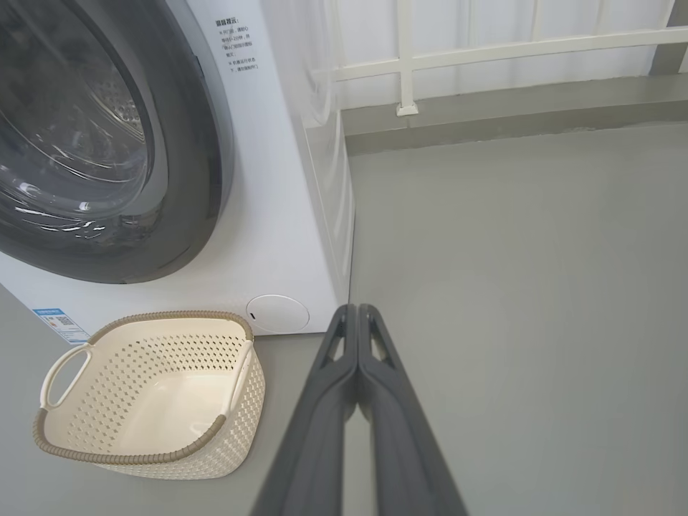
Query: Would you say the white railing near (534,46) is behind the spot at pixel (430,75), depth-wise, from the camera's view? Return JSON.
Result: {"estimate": false}
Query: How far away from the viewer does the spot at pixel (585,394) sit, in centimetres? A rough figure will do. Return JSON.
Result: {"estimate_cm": 51}
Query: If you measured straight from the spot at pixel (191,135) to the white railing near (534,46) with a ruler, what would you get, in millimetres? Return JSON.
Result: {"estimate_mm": 1201}
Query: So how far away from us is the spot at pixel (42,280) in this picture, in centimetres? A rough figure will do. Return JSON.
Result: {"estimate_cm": 60}
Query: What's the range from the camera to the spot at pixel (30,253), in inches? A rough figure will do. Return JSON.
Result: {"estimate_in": 20}
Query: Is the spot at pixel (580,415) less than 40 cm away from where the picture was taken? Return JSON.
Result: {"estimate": false}
